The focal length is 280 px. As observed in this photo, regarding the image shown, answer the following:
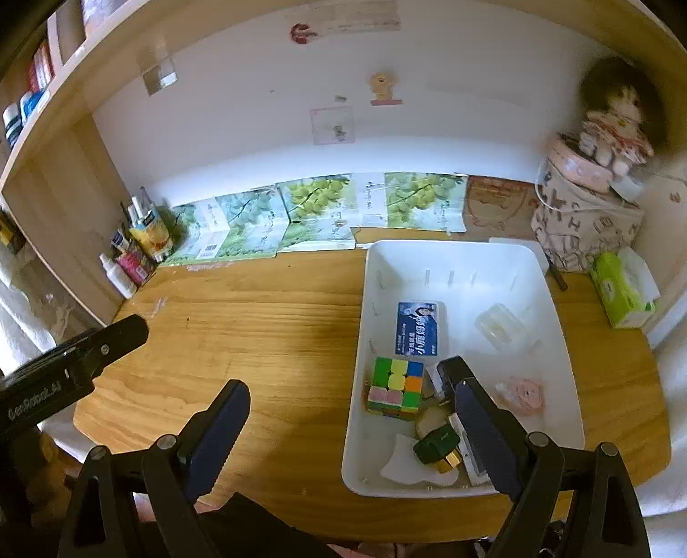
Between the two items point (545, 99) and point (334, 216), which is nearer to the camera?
point (545, 99)

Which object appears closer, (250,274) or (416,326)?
(416,326)

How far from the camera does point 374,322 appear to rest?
38.1cm

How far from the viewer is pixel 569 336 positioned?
1.068 feet

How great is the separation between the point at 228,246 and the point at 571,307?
68.8 cm

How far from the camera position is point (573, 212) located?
1.081ft

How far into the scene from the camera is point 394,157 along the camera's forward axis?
0.46 metres

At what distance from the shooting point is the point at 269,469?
27.8 centimetres

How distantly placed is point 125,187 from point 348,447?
0.77 metres

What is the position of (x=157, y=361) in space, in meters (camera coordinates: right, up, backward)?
(-0.336, -0.139, -0.409)

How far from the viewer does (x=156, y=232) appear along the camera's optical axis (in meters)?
0.56

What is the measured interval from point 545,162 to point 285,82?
1.573ft

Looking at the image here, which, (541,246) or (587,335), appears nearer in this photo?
(587,335)

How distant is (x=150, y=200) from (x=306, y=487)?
27.71 inches

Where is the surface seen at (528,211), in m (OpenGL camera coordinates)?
(0.384, 0.151, -0.485)

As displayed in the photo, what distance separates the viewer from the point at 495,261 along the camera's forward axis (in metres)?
0.37

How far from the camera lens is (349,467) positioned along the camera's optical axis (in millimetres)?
207
